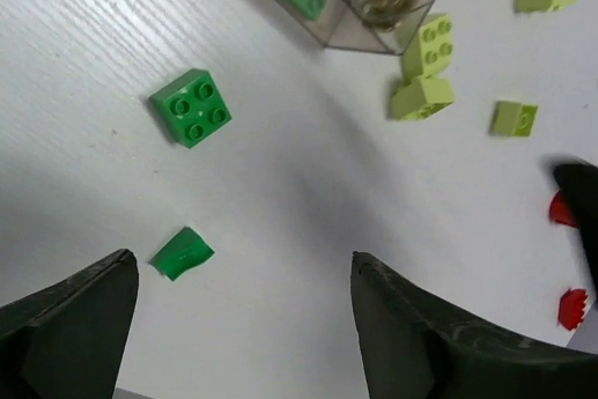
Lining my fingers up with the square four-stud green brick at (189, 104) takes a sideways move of 3.3 centimetres left.
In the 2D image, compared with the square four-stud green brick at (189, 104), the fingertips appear lower.
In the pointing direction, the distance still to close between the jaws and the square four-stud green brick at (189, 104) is 11.6 centimetres.
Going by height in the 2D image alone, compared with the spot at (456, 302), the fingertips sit higher.
